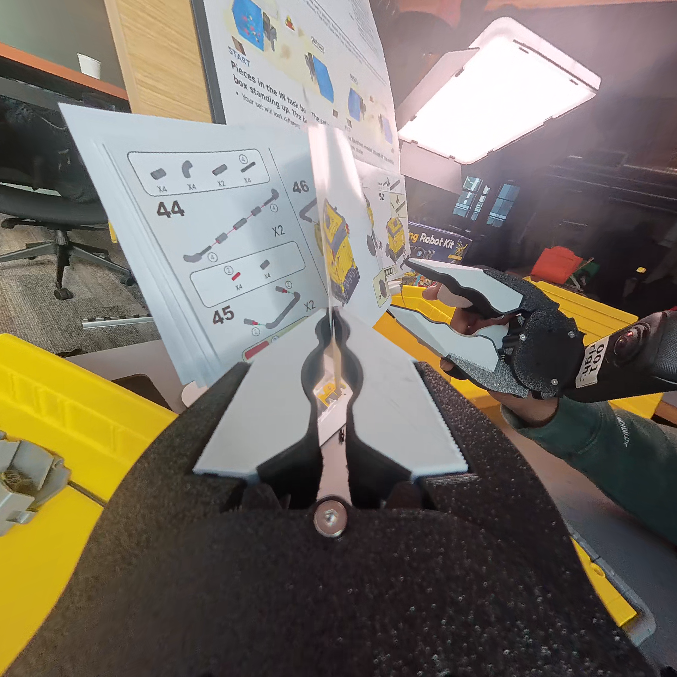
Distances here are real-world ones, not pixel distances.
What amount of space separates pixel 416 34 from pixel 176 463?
8.843ft

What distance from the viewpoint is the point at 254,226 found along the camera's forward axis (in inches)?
6.64

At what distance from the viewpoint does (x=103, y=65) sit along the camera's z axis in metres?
2.441

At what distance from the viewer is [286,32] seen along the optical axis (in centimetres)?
20.1

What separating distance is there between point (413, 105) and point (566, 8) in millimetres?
4195

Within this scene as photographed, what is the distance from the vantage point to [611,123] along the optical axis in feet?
11.049

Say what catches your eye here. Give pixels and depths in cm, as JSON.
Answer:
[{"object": "large printed sheet", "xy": [293, 73], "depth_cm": 20.6}, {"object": "kit box", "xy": [439, 245], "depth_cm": 65.5}, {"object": "open instruction booklet", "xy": [219, 227], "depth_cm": 15.3}, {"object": "lit panel", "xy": [505, 95], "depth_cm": 45.3}]

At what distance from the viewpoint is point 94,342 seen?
1352mm

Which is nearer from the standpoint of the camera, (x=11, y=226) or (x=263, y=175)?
(x=263, y=175)

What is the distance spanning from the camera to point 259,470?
6.4cm

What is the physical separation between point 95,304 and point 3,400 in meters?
1.807

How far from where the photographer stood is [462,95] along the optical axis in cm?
46.7

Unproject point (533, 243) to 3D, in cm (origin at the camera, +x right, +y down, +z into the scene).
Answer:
(280.6, -136.4, 409.1)

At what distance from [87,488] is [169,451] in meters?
0.237

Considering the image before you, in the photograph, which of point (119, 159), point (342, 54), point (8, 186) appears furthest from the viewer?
point (8, 186)

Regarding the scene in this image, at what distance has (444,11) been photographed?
310.4cm

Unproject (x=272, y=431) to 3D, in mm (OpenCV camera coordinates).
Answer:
(-17, 24, 73)

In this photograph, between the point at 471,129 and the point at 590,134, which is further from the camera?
the point at 590,134
